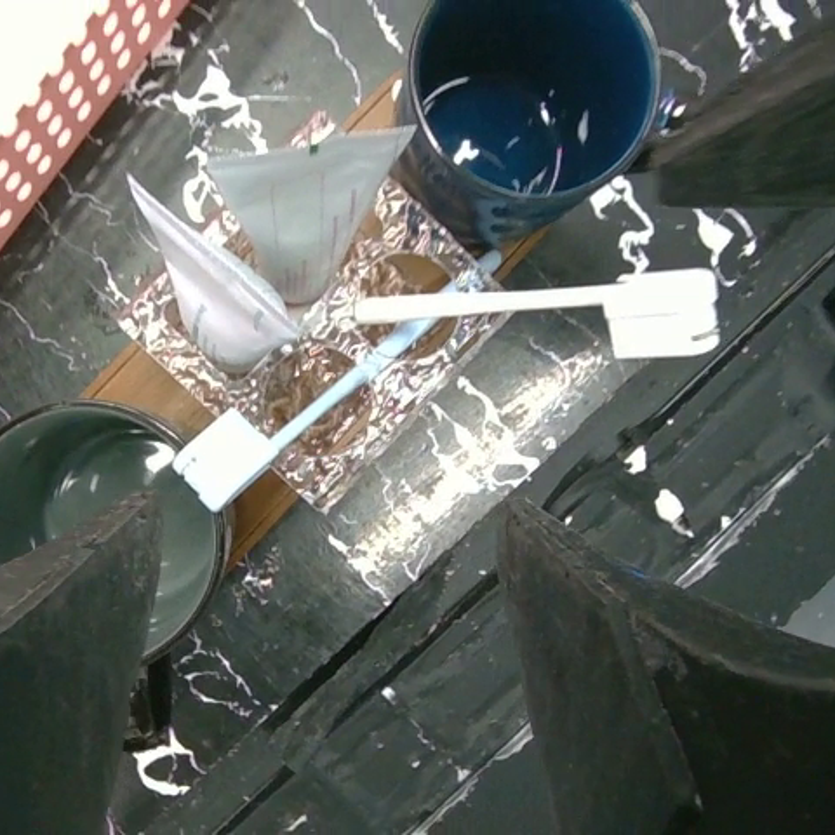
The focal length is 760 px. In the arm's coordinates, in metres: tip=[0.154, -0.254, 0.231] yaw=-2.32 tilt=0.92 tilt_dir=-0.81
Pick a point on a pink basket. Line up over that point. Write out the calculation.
Pink basket: at (23, 199)
Where the gripper would land: (306, 488)
Gap right in the image ≈ -0.124 m
Gap up in the image ≈ 0.124 m
Image right, in the arm's axes = (cos(yaw), sin(yaw)) = (cos(-2.32), sin(-2.32)) = (-0.681, -0.732)
Image up, in the arm's axes = (-sin(yaw), cos(yaw)) = (0.732, -0.681)
Move = gap right · image right + gap up · image up = -0.124 · (-0.681, -0.732) + 0.124 · (0.732, -0.681) = (0.175, 0.006) m
Goal = tip + move = (0.154, -0.254) + (0.175, 0.006) = (0.329, -0.248) m
Length of the move = √(0.175² + 0.006²) = 0.175 m
Lined up to begin with (within 0.02 m)? 0.175 ≥ 0.02, so no
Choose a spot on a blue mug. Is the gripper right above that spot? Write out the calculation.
Blue mug: at (527, 105)
Where the gripper would land: (306, 488)
Gap right in the image ≈ 0.101 m
Gap up in the image ≈ 0.168 m
Image right, in the arm's axes = (cos(yaw), sin(yaw)) = (cos(-2.32), sin(-2.32)) = (-0.681, -0.732)
Image up, in the arm's axes = (-sin(yaw), cos(yaw)) = (0.732, -0.681)
Move = gap right · image right + gap up · image up = 0.101 · (-0.681, -0.732) + 0.168 · (0.732, -0.681) = (0.054, -0.188) m
Goal = tip + move = (0.154, -0.254) + (0.054, -0.188) = (0.208, -0.442) m
Length of the move = √(0.054² + (-0.188)²) = 0.196 m
Lined up (within 0.02 m)? 0.196 ≥ 0.02, so no
